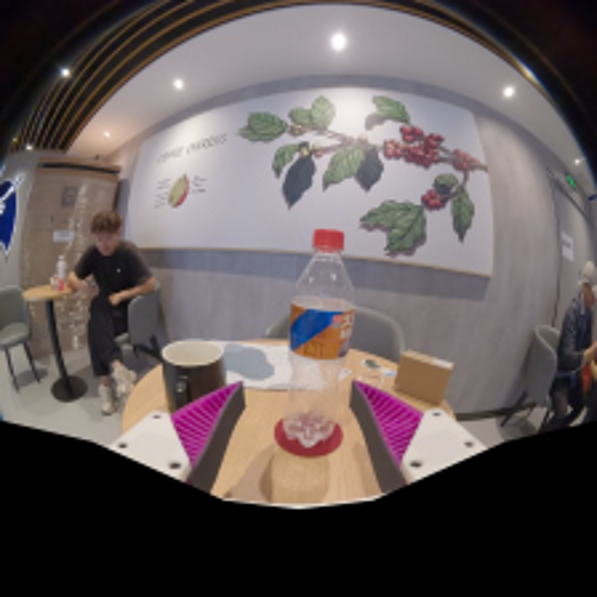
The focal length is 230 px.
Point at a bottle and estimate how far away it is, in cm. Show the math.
Pixel: (321, 310)
Endpoints: (292, 336), (348, 340)
Size in the image = sqrt((348 - 292)^2 + (340 - 336)^2) = 56 px
Physical size ≈ 5.2 cm
Distance from the camera = focal length * physical size / size in the image = 230 * 5.2 / 56 = 21.4 cm
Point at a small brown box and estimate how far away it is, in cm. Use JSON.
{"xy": [425, 377], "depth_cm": 36.6}
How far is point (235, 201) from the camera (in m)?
1.406
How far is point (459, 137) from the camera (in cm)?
92.2
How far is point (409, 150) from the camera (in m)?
1.057
